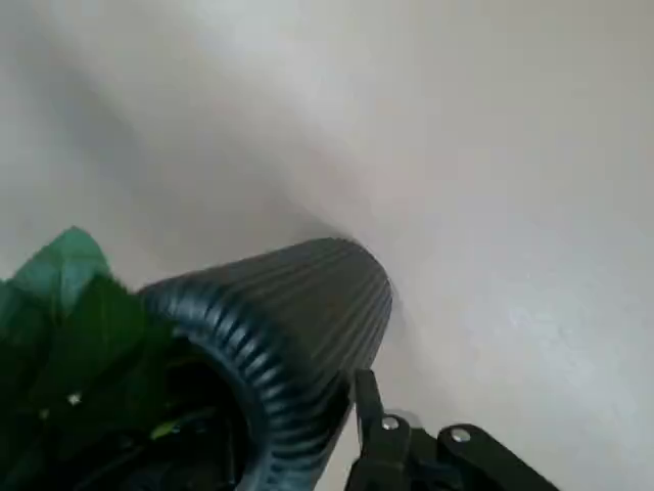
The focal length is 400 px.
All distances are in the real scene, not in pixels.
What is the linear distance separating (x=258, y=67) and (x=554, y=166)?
0.779ft

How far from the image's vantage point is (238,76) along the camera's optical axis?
0.318 m

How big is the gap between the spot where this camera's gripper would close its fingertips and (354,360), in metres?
0.022

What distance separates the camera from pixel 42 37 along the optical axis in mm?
344

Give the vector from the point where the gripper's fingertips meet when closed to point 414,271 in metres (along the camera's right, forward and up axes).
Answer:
(0.075, 0.149, 0.036)

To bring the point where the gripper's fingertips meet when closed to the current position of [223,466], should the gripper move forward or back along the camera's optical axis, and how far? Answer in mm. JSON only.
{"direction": "back", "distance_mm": 42}

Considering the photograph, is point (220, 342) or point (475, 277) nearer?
point (220, 342)

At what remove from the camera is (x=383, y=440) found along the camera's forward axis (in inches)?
3.92

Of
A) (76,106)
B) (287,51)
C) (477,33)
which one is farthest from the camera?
(76,106)

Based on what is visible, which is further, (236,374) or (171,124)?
(171,124)

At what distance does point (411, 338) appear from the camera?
1.008 feet

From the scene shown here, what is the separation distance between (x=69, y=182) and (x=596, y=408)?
0.464m

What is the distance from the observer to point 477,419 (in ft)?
0.993

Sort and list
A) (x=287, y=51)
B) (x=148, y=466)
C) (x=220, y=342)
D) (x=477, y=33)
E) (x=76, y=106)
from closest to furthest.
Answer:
(x=148, y=466) < (x=220, y=342) < (x=477, y=33) < (x=287, y=51) < (x=76, y=106)

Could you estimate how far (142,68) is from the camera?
330mm

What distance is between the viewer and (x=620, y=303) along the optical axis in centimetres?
28.2

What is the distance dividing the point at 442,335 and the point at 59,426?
261 mm

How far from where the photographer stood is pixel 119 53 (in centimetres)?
33.3

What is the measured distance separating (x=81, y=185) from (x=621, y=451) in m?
0.481

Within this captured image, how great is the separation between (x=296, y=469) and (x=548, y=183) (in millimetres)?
264

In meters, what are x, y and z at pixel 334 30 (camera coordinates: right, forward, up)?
(0.005, 0.304, 0.168)

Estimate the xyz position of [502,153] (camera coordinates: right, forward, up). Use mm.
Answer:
(128, 289, 68)

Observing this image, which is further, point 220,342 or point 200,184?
point 200,184

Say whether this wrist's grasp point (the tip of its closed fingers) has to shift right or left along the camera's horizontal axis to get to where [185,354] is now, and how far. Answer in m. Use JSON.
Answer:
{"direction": "left", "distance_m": 0.035}

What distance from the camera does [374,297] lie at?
25.3cm

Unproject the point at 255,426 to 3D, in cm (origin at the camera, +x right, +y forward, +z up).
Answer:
(-2.1, 11.6, -5.3)

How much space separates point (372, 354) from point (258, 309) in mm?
110
